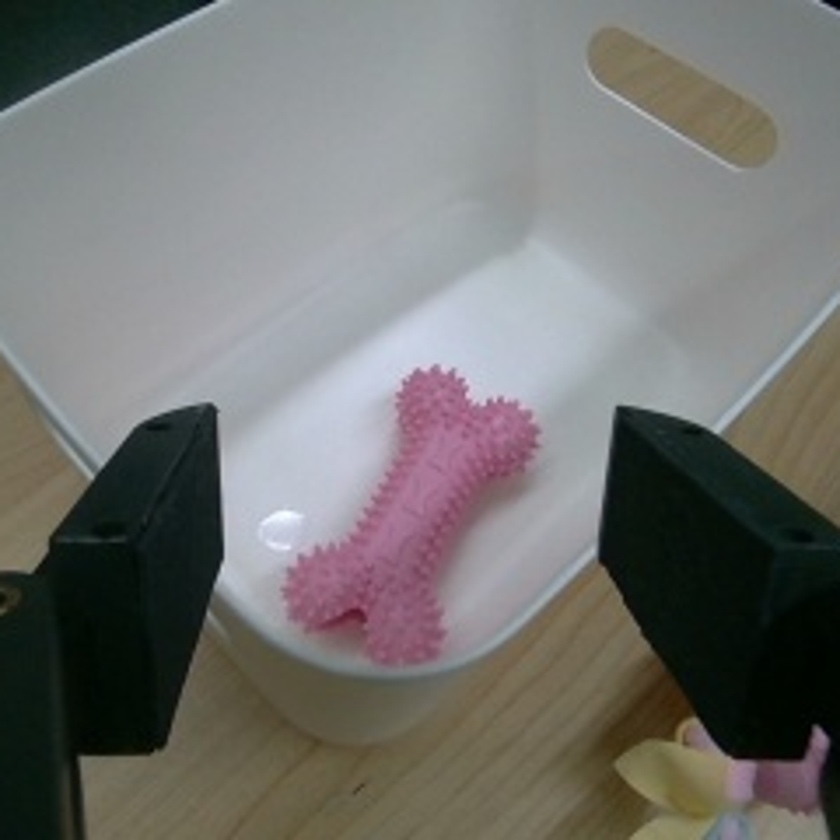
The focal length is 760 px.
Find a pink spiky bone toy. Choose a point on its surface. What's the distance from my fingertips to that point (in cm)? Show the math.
Where the fingertips would meet: at (404, 471), depth: about 11.4 cm
Pink spiky bone toy: at (414, 516), depth: about 27.2 cm
Ahead = object depth - fingertip depth = 27.2 - 11.4 = 15.8 cm
Right of the fingertips: about 1.7 cm
Down from the fingertips: about 2.7 cm
Distance = sqrt(ahead^2 + right^2 + down^2) = sqrt(15.8^2 + 1.7^2 + 2.7^2) = 16.1 cm
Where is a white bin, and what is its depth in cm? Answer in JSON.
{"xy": [124, 225], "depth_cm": 25.3}
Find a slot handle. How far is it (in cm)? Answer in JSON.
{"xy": [680, 96], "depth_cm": 45.0}
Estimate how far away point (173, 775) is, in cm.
25.4
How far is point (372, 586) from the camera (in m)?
0.261
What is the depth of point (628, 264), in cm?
34.6
